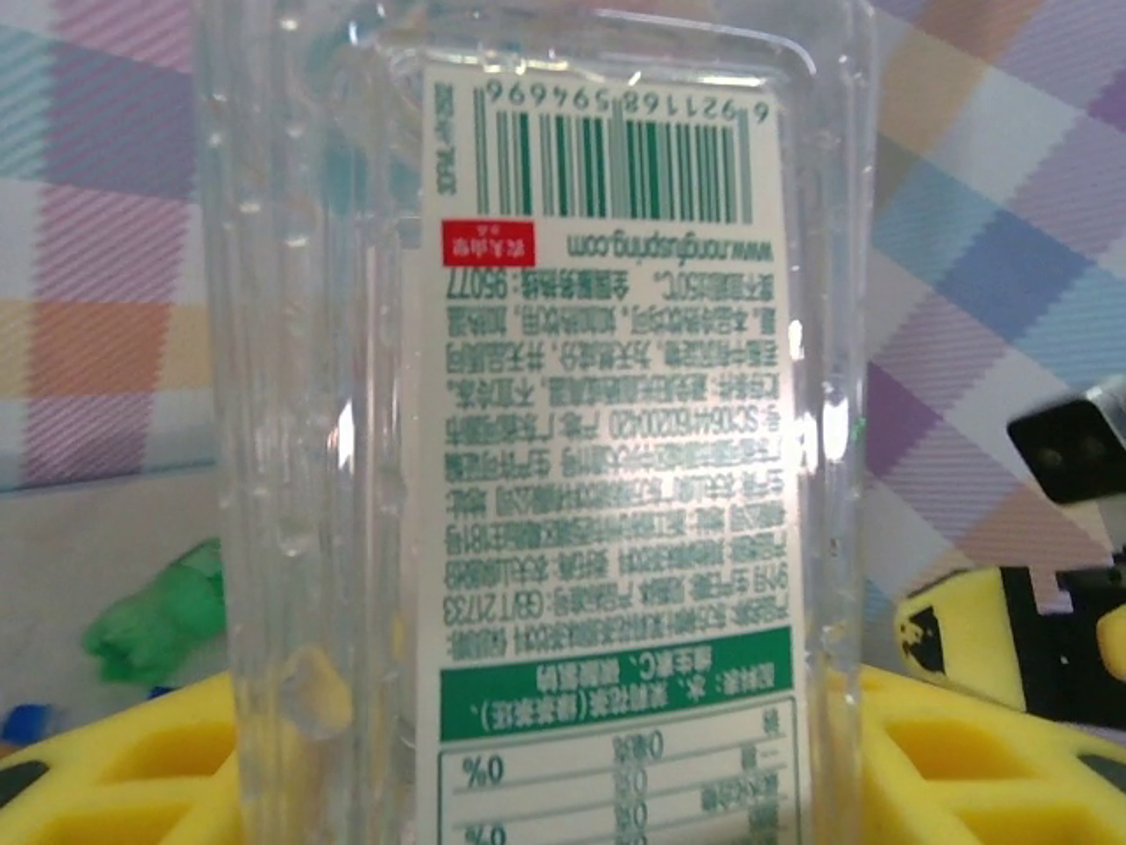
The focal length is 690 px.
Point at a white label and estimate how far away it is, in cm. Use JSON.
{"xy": [604, 518], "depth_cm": 6.3}
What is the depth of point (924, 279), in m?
0.659
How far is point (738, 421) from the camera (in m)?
0.067
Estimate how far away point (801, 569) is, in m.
0.069
